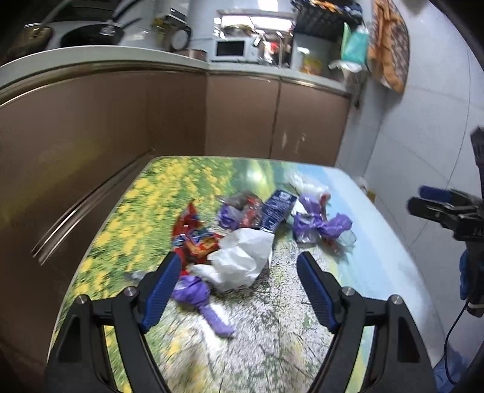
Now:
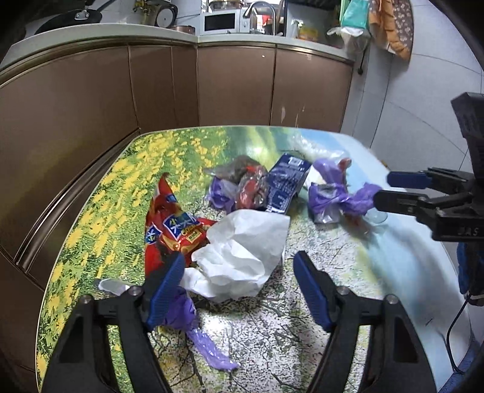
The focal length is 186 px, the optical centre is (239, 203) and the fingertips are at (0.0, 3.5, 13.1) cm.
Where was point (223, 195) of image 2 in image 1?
[229, 217]
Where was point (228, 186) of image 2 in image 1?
[234, 211]
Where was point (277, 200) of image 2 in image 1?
[268, 224]
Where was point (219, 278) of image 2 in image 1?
[228, 269]
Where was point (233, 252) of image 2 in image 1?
[237, 253]
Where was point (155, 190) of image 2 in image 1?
[182, 209]
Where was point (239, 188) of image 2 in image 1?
[242, 213]
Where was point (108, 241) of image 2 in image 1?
[136, 244]
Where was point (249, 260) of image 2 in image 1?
[247, 258]
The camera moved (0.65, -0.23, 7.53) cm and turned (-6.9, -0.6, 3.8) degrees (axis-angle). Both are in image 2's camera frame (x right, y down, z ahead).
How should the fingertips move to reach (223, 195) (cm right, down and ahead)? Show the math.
In image 1: (229, 217)
Lens distortion: small
Without the rotation = (229, 217) rotated by (6.9, 0.6, -3.8) degrees = (231, 195)
Shift in x = 231 − 223 = 8 px, too small to triangulate
Depth ≈ 20.3 cm
Right of the camera = (x − centre x) × depth / focal length = (223 − 239) × 20.3 / 186 = -1.7 cm
Down from the camera = (y − centre y) × depth / focal length = (195 − 203) × 20.3 / 186 = -0.9 cm
Offset = (right, down, depth) − fingertips = (-1.7, -0.9, 20.3) − (0.0, 3.5, 13.1) = (-1.7, -4.4, 7.2) cm
Between the fingers? no
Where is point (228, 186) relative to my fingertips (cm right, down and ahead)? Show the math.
In image 1: (234, 211)
Lens distortion: small
Without the rotation = (234, 211) rotated by (6.9, 0.6, -3.8) degrees = (236, 189)
Shift in x = 236 − 228 = 8 px, too small to triangulate
Depth ≈ 19.9 cm
Right of the camera = (x − centre x) × depth / focal length = (228 − 239) × 19.9 / 186 = -1.2 cm
Down from the camera = (y − centre y) × depth / focal length = (186 − 203) × 19.9 / 186 = -1.8 cm
Offset = (right, down, depth) − fingertips = (-1.2, -1.8, 19.9) − (0.0, 3.5, 13.1) = (-1.2, -5.3, 6.8) cm
Between the fingers? no
